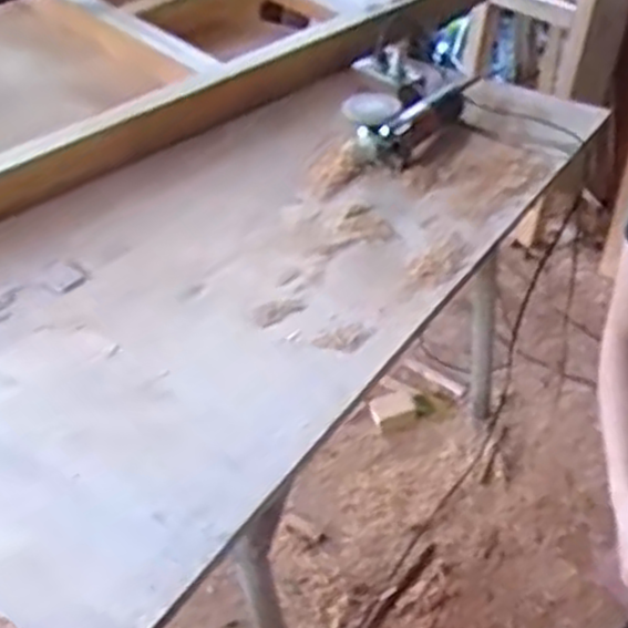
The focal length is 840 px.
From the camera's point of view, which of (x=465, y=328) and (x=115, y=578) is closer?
(x=115, y=578)

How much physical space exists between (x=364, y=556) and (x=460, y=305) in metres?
0.771

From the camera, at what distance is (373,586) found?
5.728 feet

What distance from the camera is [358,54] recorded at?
153.4 centimetres

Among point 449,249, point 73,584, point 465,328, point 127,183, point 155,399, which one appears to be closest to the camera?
point 73,584

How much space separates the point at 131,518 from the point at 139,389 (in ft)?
0.653

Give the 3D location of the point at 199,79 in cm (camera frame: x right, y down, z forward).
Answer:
(-18.5, -39.5, 149.6)

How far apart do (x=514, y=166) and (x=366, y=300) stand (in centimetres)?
38.9

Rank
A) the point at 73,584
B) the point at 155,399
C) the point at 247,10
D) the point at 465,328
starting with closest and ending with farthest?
the point at 73,584, the point at 155,399, the point at 247,10, the point at 465,328

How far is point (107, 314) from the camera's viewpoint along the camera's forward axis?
116.6 cm

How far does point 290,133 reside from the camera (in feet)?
4.754

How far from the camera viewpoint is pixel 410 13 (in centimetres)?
158.6

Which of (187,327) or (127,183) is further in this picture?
(127,183)

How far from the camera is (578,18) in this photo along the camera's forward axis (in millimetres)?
2228

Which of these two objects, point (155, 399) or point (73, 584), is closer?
point (73, 584)

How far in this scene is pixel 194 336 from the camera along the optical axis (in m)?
1.108

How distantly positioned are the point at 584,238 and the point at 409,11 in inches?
47.36

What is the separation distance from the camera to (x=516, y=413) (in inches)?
80.78

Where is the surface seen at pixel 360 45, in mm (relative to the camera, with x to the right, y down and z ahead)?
(88, -474, 1527)

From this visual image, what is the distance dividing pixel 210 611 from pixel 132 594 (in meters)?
0.939

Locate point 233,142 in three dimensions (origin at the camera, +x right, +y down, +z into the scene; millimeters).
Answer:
(-129, -285, 1466)

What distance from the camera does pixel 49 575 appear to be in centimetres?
84.8

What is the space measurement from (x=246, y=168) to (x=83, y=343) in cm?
43.1
